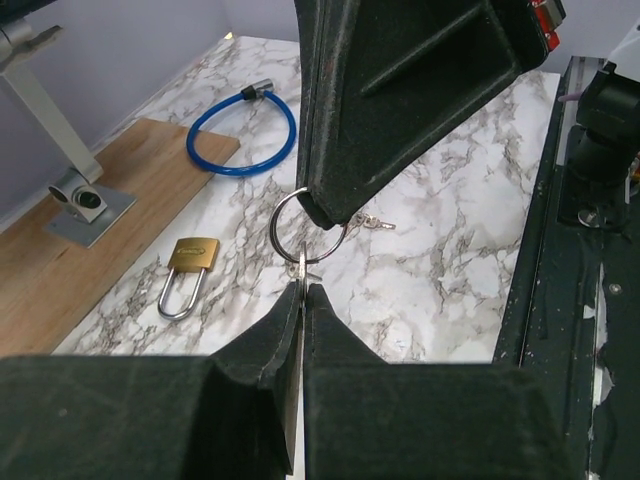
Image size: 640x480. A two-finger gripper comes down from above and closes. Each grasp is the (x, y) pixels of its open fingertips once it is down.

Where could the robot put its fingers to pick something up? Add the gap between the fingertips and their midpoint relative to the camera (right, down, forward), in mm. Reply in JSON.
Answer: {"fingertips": [[161, 268], [221, 272]], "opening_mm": 82, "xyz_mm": [-165, 32, 490]}

